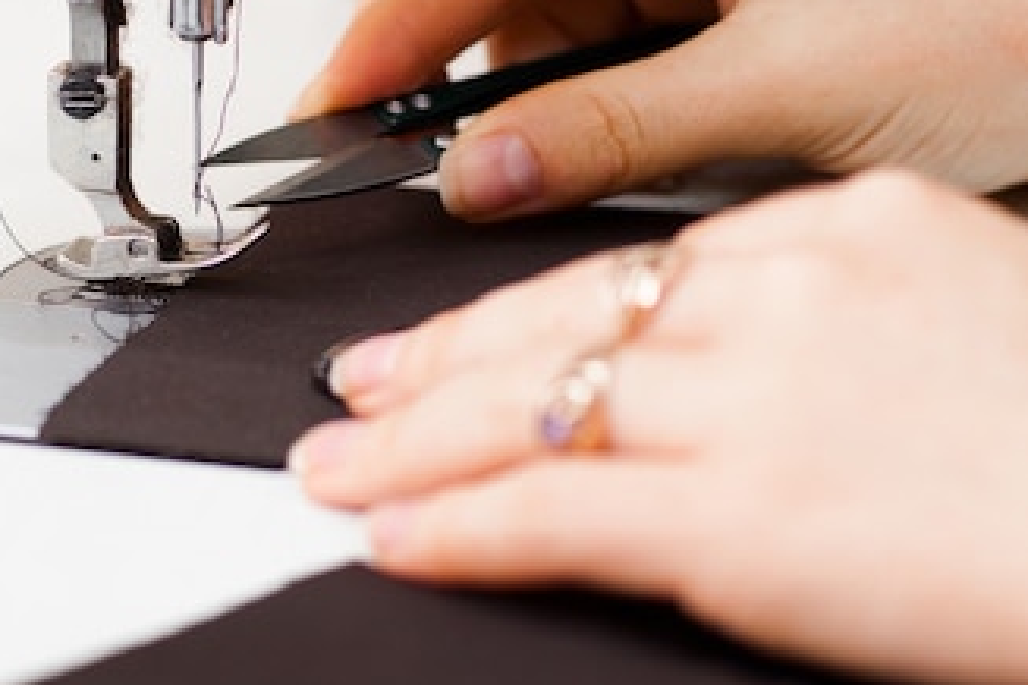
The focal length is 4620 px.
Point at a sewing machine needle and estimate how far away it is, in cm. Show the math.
Pixel: (199, 120)
Edges: (196, 42), (199, 208)
Span in the image = √((199 − 196)² + (208 − 42)²) = 166 px
Actual span ≈ 2.3 cm
Depth = focal length × actual span / span in the image = 4620 × 2.3 / 166 = 64.0 cm
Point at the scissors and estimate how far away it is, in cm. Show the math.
Pixel: (419, 120)
Edges: (212, 164), (696, 26)
Span in the image = √((696 − 212)² + (164 − 26)²) = 503 px
Actual span ≈ 7.6 cm
Depth = focal length × actual span / span in the image = 4620 × 7.6 / 503 = 69.8 cm
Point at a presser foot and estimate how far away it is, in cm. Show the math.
Pixel: (146, 259)
Edges: (48, 265), (256, 243)
Span in the image = √((256 − 48)² + (265 − 243)²) = 209 px
Actual span ≈ 2.9 cm
Depth = focal length × actual span / span in the image = 4620 × 2.9 / 209 = 64.1 cm
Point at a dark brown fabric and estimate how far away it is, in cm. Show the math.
Pixel: (300, 312)
Edges: (42, 438), (664, 218)
Span in the image = √((664 − 42)² + (438 − 218)²) = 660 px
Actual span ≈ 9.2 cm
Depth = focal length × actual span / span in the image = 4620 × 9.2 / 660 = 64.4 cm
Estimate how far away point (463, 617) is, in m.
0.554
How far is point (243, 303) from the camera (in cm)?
65.0
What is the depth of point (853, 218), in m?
0.564
